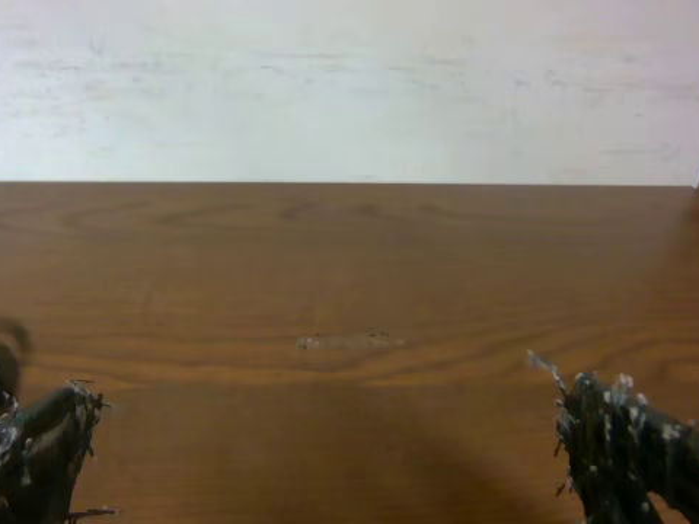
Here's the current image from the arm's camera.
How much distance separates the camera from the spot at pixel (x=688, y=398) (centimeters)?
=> Approximately 33.9 centimeters.
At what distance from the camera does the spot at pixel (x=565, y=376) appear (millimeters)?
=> Close to 347 millimeters.
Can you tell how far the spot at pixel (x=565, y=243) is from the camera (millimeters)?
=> Roughly 515 millimeters from the viewpoint.
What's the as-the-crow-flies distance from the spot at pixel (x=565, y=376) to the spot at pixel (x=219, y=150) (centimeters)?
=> About 45.0 centimeters, straight-line.
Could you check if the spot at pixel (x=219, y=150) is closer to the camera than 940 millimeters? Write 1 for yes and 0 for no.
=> 1
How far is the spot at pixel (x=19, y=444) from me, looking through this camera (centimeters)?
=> It's about 7.1 centimeters away.
